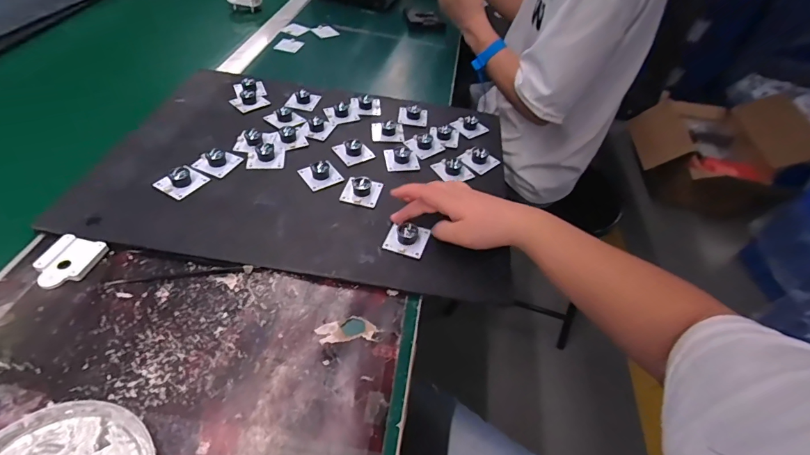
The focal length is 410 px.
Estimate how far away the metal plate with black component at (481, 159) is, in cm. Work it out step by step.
Endpoints: (466, 149), (491, 169)
Physical span: about 4.3 cm
Span in the image = sqrt((491 - 466)^2 + (169 - 149)^2) = 32 px
Depth = focal length * physical span / span in the image = 410 * 4.3 / 32 = 55.1 cm
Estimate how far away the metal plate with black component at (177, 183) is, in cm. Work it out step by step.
Endpoints: (152, 185), (210, 179)
Physical span: about 6.7 cm
Span in the image = sqrt((210 - 152)^2 + (185 - 179)^2) = 58 px
Depth = focal length * physical span / span in the image = 410 * 6.7 / 58 = 47.4 cm
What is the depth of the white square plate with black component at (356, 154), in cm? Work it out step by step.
Endpoints: (331, 148), (375, 157)
Physical span: about 5.9 cm
Span in the image = sqrt((375 - 331)^2 + (157 - 148)^2) = 45 px
Depth = focal length * physical span / span in the image = 410 * 5.9 / 45 = 53.8 cm
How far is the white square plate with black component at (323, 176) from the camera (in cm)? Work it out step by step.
Endpoints: (297, 171), (344, 179)
Physical span: about 5.8 cm
Span in the image = sqrt((344 - 297)^2 + (179 - 171)^2) = 48 px
Depth = focal length * physical span / span in the image = 410 * 5.8 / 48 = 49.5 cm
